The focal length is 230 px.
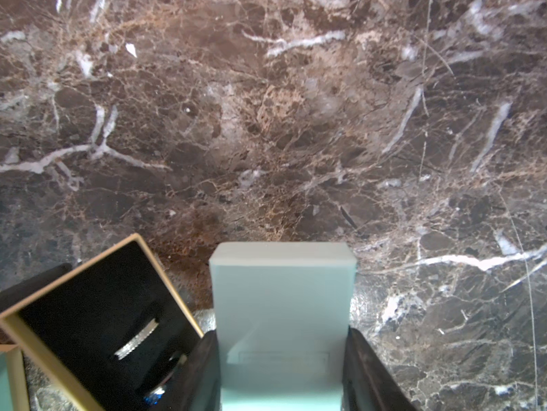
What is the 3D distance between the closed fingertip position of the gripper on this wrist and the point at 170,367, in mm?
65

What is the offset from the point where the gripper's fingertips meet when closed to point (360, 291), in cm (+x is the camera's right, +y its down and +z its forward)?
(5.6, 0.1, 5.9)

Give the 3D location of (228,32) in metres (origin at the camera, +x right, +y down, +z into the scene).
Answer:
(-0.027, -0.098, 0.143)

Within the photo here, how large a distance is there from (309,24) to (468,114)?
0.110m

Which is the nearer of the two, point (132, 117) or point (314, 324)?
point (314, 324)

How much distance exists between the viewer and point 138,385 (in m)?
0.106

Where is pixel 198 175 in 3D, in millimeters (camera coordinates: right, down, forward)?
(-49, -18, 151)

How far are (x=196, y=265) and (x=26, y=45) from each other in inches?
6.56

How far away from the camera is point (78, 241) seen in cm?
15.8

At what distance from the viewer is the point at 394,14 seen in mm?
138

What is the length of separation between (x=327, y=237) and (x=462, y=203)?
88 mm

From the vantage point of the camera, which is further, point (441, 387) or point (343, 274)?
point (441, 387)

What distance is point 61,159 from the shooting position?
0.505ft

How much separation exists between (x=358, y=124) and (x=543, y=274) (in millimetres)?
152

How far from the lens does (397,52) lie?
0.457 ft

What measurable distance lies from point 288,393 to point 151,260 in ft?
0.277

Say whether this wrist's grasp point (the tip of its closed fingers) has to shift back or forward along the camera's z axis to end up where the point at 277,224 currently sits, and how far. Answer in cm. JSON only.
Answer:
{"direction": "forward", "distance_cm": 5.8}

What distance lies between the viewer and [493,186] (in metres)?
0.143

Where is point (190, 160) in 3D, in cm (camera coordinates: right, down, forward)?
(-5.4, -2.7, 15.0)

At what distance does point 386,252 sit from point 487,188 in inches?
2.87

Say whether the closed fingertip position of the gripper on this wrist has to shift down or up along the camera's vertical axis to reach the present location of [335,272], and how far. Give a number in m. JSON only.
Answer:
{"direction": "up", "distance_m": 0.031}

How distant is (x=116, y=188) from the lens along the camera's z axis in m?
0.154

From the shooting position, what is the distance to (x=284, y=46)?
142mm

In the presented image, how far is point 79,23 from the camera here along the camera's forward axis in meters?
0.146
